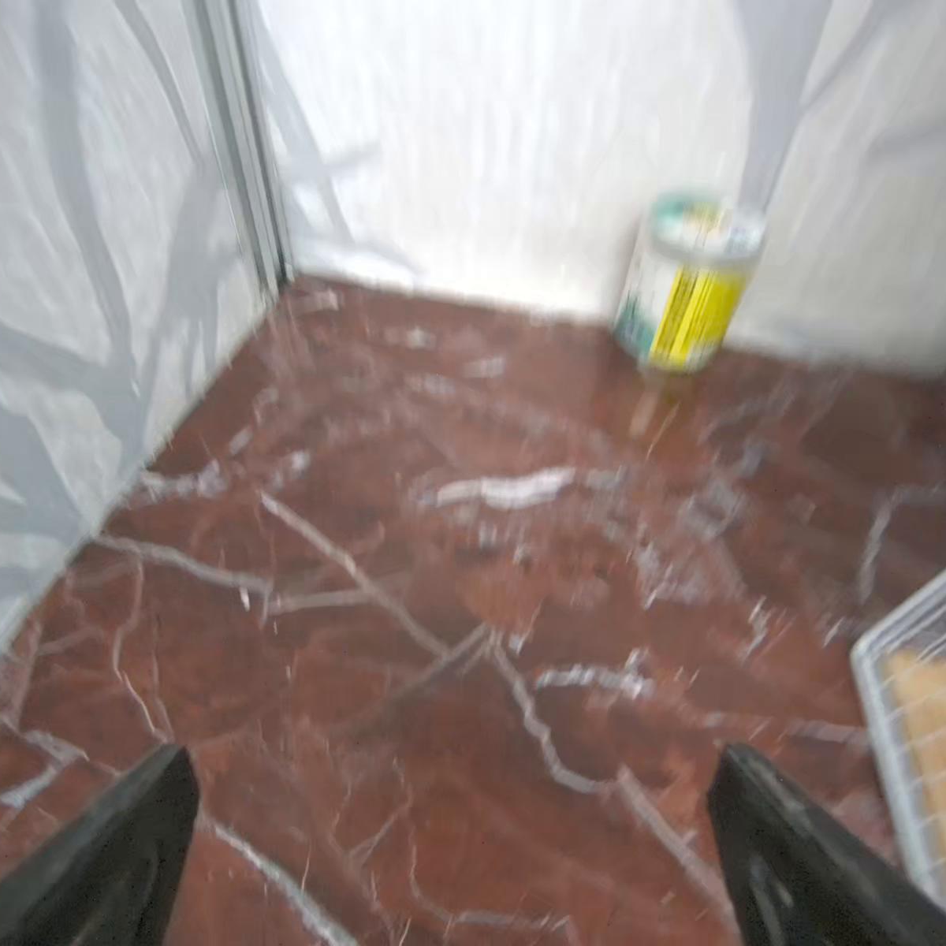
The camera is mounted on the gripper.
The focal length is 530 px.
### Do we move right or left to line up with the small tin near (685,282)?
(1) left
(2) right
2

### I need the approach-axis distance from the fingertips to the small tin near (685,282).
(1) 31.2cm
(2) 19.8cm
1

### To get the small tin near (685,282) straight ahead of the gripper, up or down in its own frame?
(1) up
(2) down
1

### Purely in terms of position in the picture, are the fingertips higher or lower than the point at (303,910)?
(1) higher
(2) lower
1

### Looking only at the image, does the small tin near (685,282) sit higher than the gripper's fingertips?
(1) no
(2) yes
2

